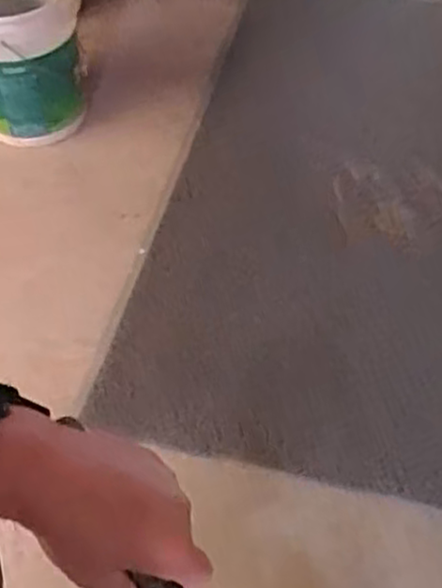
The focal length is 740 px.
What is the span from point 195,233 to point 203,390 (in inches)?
14.73

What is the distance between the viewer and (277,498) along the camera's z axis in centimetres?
124.3

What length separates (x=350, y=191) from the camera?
1.705 m

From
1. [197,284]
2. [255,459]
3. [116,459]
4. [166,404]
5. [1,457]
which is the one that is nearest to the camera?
[1,457]

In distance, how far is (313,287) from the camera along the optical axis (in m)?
1.550

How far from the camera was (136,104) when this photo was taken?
6.539ft

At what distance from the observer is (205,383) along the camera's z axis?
1449mm

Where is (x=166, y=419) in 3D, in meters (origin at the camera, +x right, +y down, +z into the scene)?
(-0.103, 0.239, 1.400)

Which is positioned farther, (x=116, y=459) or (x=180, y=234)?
(x=180, y=234)

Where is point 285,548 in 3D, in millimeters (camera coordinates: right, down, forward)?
(105, 414, 1198)

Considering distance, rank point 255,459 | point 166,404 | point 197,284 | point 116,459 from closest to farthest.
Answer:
point 116,459
point 255,459
point 166,404
point 197,284

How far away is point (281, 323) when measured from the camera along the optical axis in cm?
150.9

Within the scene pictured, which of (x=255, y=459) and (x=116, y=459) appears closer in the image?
(x=116, y=459)

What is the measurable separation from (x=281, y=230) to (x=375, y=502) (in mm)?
651

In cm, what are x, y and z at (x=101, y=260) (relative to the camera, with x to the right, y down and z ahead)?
(-25.7, -7.3, 160.0)

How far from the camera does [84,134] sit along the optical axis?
1.862 metres

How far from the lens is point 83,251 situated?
1618 millimetres

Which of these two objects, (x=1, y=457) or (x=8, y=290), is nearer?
(x=1, y=457)

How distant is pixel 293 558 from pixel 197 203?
80.5 centimetres

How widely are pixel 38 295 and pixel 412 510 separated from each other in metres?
0.869

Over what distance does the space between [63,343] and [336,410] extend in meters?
0.574

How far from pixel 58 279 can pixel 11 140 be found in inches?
17.55

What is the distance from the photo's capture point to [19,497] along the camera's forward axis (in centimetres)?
37.7
